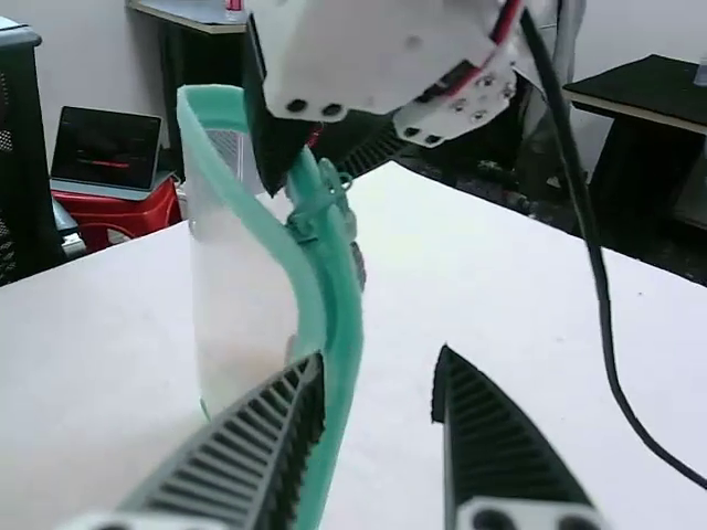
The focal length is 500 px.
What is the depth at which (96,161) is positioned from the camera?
118.3 centimetres

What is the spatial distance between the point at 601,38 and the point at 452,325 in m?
1.96

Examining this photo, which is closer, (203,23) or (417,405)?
(417,405)

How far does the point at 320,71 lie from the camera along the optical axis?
0.14 m

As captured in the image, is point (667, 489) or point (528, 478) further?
point (667, 489)

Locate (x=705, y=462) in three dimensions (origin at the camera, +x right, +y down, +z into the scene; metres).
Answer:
(0.232, 0.129, 0.328)

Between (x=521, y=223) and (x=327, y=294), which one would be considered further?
(x=521, y=223)

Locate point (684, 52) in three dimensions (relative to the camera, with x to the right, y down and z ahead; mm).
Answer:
(1187, -773, 1791)

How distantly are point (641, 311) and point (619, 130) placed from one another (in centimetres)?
113.6

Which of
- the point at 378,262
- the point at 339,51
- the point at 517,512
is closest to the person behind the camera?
the point at 517,512

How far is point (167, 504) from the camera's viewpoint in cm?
7.9

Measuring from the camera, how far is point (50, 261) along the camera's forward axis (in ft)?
1.99

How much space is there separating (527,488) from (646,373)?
14.53 inches

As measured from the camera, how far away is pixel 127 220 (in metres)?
1.15

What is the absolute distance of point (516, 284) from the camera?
0.49m

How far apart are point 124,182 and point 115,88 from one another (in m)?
1.05

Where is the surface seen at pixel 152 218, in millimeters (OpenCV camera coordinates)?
(-480, -116, 1190)

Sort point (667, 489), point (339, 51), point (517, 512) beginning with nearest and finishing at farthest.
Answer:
point (517, 512) → point (339, 51) → point (667, 489)

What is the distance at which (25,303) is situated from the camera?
1.362 feet

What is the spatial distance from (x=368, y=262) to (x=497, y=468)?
1.356 feet

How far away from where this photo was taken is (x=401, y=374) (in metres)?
0.38

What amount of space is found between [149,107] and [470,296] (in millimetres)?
2072

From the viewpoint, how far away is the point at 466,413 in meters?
0.10
